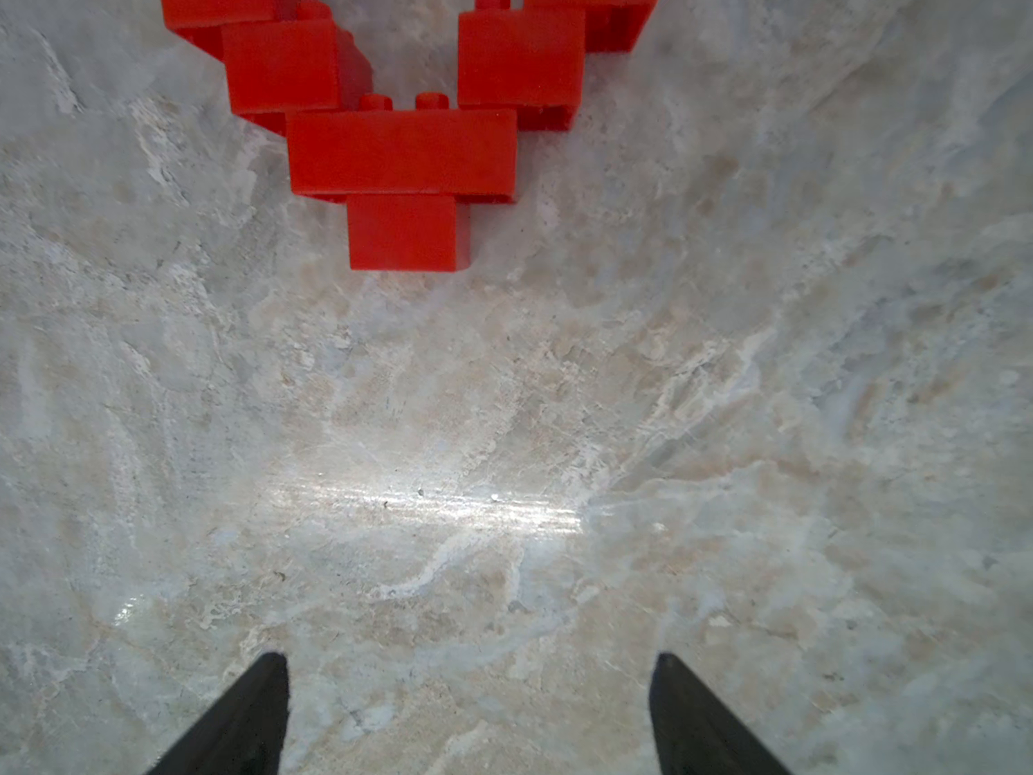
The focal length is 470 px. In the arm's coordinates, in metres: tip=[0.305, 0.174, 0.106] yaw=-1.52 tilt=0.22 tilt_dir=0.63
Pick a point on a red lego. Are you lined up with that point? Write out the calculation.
Red lego: at (522, 50)
Going straight down, the gripper lands at: (510, 481)
Offset right in the image ≈ 0.001 m
Offset up in the image ≈ 0.126 m
Image right, in the arm's axes = (cos(yaw), sin(yaw)) = (cos(-1.52), sin(-1.52)) = (0.051, -0.999)
Image up, in the arm's axes = (-sin(yaw), cos(yaw)) = (0.999, 0.051)
Move = offset right × image right + offset up × image up = 0.001 × (0.051, -0.999) + 0.126 × (0.999, 0.051) = (0.126, 0.005) m
New position = tip + move = (0.305, 0.174) + (0.126, 0.005) = (0.431, 0.179) m
Distance to move = √(0.126² + 0.005²) = 0.126 m
Lined up (within 0.02 m)? 0.126 ≥ 0.02, so no
